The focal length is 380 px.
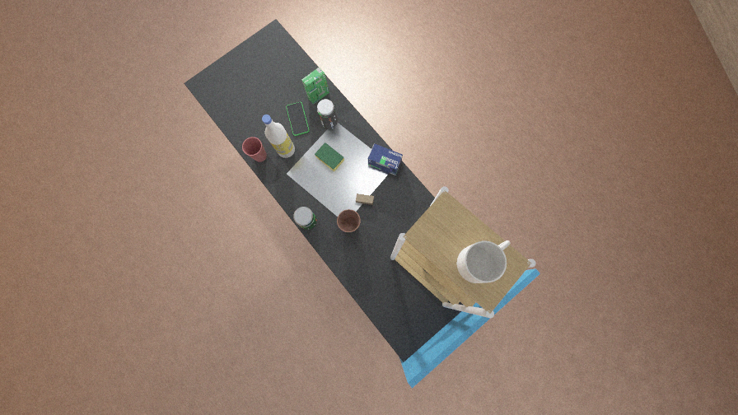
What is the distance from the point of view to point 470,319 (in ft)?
4.12

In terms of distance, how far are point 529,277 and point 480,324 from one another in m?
0.22

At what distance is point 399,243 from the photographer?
0.99 metres

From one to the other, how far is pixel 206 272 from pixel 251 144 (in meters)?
1.19

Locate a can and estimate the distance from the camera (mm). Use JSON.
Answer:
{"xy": [305, 218], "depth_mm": 1455}

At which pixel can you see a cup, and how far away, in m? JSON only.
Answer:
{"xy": [348, 221], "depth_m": 1.557}

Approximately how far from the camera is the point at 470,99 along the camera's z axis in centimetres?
261.9

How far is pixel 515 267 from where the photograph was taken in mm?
910

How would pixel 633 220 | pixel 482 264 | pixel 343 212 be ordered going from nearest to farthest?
1. pixel 482 264
2. pixel 343 212
3. pixel 633 220

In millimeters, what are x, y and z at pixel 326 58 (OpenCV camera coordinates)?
(-302, -1063, 2709)

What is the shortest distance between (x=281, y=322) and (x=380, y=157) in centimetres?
133.7

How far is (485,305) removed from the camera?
892 mm

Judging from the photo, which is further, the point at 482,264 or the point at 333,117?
the point at 333,117

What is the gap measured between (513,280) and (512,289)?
330mm

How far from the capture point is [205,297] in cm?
236.8

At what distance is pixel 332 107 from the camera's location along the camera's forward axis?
1.52m

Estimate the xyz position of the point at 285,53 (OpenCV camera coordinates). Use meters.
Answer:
(-0.381, -0.703, 1.734)

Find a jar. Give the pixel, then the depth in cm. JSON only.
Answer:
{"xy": [327, 114], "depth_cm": 151.3}

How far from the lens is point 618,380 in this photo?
2.22 meters

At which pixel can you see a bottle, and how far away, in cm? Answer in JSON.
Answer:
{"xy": [278, 137], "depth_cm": 143.8}

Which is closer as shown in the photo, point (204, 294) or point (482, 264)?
point (482, 264)
